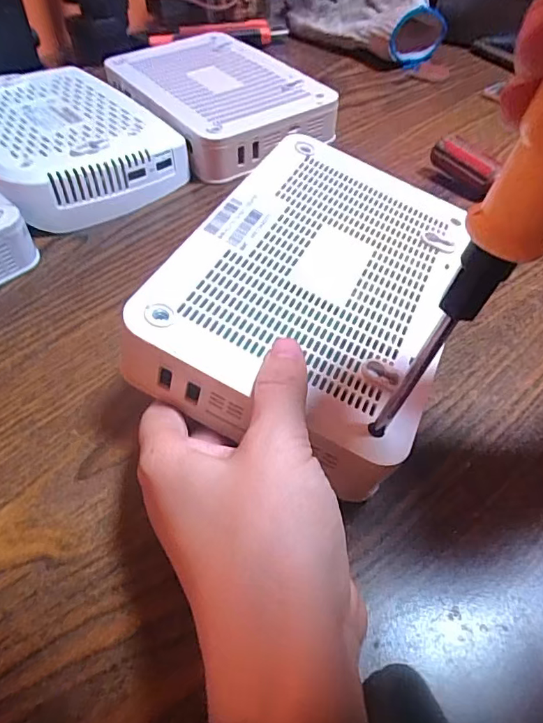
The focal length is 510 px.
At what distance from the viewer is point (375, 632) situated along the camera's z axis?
179mm

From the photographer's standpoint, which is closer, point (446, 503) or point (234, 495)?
point (234, 495)

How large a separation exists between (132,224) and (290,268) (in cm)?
15.2

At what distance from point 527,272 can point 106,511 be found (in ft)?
0.87

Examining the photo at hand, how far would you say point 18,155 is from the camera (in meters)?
0.32

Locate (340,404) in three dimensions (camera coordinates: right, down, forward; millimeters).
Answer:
(25, 16, 191)

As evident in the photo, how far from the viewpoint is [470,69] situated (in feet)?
1.61

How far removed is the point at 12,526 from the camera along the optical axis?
197 millimetres

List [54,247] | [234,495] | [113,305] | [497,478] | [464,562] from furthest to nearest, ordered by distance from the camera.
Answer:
[54,247] → [113,305] → [497,478] → [464,562] → [234,495]

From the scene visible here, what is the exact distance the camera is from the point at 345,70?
49.0cm

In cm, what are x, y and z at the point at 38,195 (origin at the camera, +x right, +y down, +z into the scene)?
(-14.2, -10.1, 30.7)

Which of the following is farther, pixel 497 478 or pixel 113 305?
pixel 113 305

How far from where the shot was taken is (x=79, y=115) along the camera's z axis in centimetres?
35.6

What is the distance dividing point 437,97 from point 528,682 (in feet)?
1.46

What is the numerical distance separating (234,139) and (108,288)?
14.0 centimetres

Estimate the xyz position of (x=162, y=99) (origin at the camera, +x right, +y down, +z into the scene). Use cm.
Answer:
(-8.1, -19.2, 37.9)

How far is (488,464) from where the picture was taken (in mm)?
224

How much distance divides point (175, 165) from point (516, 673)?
332 mm

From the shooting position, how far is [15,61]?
40.5 centimetres

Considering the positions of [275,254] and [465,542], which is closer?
[465,542]

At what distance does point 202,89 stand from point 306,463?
1.134 ft

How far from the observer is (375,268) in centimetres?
24.5

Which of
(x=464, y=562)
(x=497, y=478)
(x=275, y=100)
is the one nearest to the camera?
(x=464, y=562)
